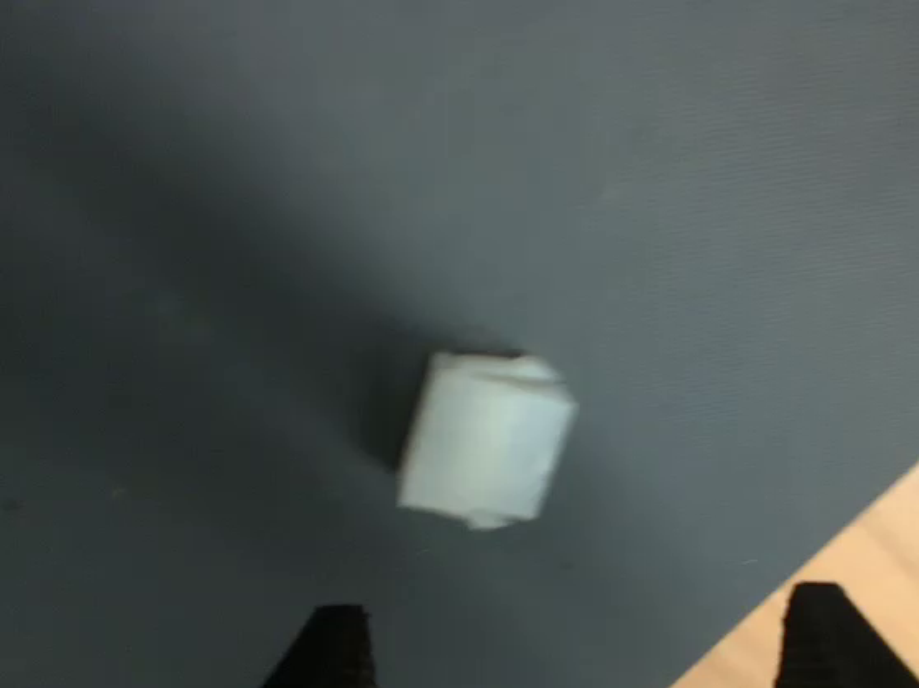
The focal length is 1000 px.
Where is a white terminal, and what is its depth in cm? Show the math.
Location: (496, 415)
Opposite edges: (416, 417), (559, 458)
Span in the image = √((559 - 416)² + (458 - 417)²) = 149 px
Real span ≈ 2.5 cm
Distance from the camera = focal length · real span / span in the image = 1000 · 2.5 / 149 = 16.8 cm
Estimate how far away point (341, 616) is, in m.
0.11
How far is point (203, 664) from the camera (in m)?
0.18
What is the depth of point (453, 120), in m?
0.15
